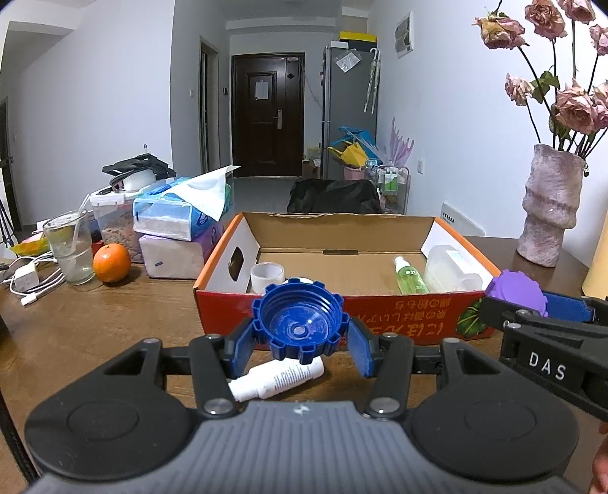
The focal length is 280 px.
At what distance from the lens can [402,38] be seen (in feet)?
5.362

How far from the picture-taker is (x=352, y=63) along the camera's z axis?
2403mm

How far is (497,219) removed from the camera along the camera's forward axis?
95.1 cm

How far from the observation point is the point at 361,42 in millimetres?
2356

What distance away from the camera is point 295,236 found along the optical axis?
463 millimetres

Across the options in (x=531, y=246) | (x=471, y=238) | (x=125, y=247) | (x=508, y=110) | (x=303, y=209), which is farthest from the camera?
(x=303, y=209)

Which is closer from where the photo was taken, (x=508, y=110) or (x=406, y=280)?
(x=406, y=280)

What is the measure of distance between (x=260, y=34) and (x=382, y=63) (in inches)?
96.69

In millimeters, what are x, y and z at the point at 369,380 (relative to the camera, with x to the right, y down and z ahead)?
(62, 117, 240)

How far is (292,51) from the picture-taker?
3.669m

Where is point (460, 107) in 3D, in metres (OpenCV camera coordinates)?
(0.798, -0.737, 1.136)

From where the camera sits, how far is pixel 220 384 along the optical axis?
7.1 centimetres

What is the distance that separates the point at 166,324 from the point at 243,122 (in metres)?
4.586

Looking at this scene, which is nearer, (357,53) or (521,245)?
(521,245)

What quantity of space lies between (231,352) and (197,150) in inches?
134.07

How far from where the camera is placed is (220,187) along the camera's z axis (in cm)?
39.3

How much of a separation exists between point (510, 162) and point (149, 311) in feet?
3.934
